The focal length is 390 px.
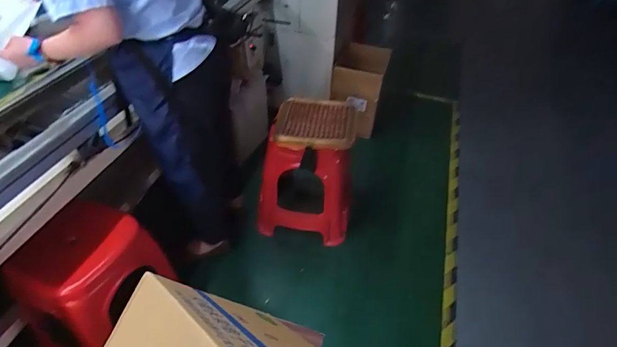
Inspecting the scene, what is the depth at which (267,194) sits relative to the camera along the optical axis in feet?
5.26

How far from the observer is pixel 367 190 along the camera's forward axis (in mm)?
2136

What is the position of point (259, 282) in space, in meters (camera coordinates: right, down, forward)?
(-0.209, 0.463, 1.655)

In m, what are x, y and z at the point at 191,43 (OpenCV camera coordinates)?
(-0.295, -0.328, 0.985)

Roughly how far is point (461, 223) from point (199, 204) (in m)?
1.23

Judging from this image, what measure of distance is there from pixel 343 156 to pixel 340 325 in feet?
2.16

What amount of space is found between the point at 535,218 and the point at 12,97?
2285mm

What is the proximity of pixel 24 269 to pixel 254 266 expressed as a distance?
87.6cm

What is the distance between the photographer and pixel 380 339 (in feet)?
4.69

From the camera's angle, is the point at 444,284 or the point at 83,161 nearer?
the point at 83,161

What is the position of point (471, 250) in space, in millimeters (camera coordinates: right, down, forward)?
(753, 356, 1801)

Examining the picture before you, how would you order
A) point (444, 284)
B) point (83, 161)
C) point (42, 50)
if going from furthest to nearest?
point (444, 284) > point (83, 161) > point (42, 50)

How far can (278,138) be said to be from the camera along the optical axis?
1398 millimetres

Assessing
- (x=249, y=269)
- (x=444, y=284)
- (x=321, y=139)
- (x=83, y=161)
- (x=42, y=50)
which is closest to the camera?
(x=42, y=50)

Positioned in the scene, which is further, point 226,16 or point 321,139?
point 321,139

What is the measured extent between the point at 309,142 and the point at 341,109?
239 millimetres

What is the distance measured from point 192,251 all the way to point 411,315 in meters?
0.90

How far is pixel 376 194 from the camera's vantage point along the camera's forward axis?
2.13 m

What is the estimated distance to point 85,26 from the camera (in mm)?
791

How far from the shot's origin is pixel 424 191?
208.6cm

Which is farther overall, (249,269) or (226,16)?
(249,269)

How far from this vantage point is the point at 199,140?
64.45 inches

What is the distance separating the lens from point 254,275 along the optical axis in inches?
65.88
